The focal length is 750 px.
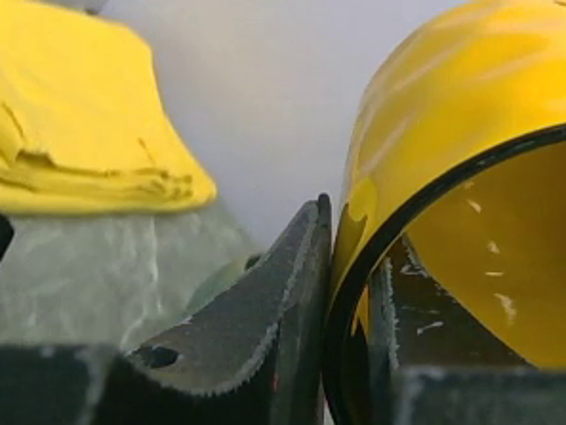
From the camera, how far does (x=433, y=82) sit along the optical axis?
129mm

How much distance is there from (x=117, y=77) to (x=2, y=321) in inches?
12.63

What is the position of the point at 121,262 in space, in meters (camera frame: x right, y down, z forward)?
(-0.138, 0.041, 0.679)

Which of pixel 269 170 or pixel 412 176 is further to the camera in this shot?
pixel 269 170

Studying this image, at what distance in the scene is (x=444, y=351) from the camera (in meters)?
0.079

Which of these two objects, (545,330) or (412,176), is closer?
(412,176)

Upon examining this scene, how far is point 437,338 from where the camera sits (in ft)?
0.272

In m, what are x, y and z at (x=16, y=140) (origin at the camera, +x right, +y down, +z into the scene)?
(-0.208, -0.059, 0.616)

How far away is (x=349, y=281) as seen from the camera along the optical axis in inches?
4.24

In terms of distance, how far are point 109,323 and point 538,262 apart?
50.2cm

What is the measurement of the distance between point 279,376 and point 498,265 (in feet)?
0.367

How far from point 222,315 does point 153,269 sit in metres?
0.616

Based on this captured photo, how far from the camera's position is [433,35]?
5.85 inches

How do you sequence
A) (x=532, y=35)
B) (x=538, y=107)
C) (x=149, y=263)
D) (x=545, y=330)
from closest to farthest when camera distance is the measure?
(x=538, y=107), (x=532, y=35), (x=545, y=330), (x=149, y=263)

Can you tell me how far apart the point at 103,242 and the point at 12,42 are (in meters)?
0.214

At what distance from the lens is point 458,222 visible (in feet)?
0.571

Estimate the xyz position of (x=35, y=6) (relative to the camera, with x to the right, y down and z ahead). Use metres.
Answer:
(-0.252, -0.212, 0.783)

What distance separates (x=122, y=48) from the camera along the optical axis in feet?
2.718

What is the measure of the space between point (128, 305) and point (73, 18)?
0.339 m

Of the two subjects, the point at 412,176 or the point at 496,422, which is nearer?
the point at 496,422

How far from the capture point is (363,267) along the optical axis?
0.354 ft

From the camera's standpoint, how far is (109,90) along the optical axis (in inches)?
30.54

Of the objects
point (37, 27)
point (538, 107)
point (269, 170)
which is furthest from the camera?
point (269, 170)
